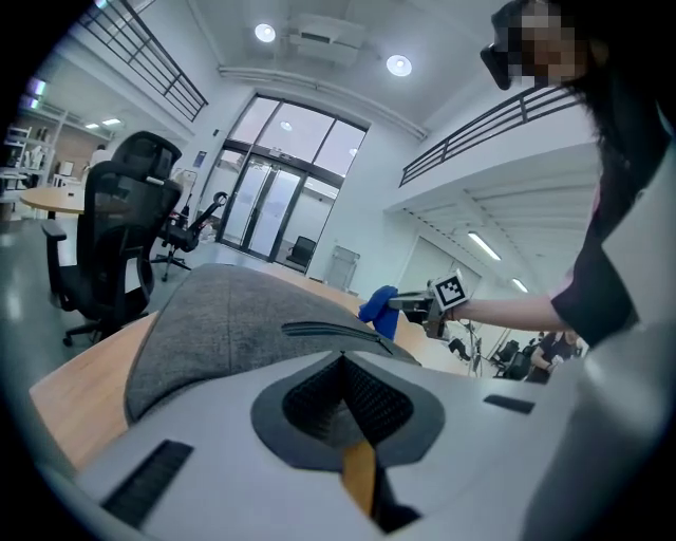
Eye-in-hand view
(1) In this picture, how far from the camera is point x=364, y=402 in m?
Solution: 0.08
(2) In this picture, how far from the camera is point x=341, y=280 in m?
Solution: 3.81
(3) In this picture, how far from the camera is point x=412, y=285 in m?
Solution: 4.37
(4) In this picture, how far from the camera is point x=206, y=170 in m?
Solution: 3.03
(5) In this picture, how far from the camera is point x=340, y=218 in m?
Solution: 3.68
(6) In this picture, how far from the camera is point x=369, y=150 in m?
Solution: 3.46
